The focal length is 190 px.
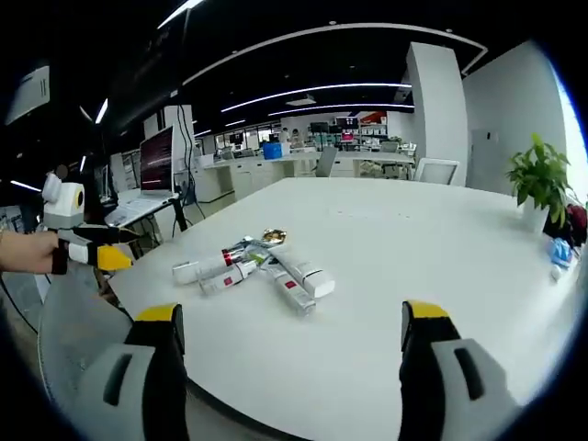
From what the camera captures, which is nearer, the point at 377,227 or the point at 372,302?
the point at 372,302

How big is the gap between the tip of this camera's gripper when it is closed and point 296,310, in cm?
16.5

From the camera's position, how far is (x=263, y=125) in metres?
5.307

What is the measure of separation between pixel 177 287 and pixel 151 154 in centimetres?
56.8

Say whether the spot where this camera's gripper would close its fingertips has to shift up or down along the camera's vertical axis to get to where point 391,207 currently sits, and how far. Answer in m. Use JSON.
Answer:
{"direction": "up", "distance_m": 0.102}

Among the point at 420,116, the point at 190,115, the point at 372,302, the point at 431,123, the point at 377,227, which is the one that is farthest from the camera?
the point at 190,115

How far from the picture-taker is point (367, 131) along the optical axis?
16.370ft

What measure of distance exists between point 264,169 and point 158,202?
2405 mm

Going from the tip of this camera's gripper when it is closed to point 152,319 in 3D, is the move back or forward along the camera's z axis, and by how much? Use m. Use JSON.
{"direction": "back", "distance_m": 0.055}

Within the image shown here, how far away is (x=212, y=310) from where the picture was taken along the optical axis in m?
0.282

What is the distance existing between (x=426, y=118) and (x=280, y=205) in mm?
2450

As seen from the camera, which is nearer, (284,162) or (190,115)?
(284,162)

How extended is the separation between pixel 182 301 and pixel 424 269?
18.54 inches

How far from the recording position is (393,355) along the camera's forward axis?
0.566 feet

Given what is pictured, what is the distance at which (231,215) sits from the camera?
712mm

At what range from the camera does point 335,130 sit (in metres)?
4.989

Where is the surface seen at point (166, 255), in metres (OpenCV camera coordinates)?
(-0.355, 0.101, 0.461)

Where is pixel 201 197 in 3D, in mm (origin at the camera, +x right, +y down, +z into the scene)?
(-1856, -481, 3672)

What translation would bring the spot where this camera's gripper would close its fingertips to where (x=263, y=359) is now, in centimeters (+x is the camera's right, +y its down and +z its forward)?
(-4.7, 12.1, 6.9)

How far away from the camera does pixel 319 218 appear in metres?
0.598

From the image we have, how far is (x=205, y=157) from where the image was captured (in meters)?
3.432

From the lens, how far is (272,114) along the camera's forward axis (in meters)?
5.226

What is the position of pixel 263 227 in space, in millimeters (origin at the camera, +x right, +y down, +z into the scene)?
(-86, 21, 579)

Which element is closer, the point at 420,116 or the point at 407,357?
the point at 407,357

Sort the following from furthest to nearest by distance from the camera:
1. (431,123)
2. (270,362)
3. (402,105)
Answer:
(402,105), (431,123), (270,362)

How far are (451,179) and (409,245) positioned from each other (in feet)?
3.710

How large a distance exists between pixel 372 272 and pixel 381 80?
17.002 ft
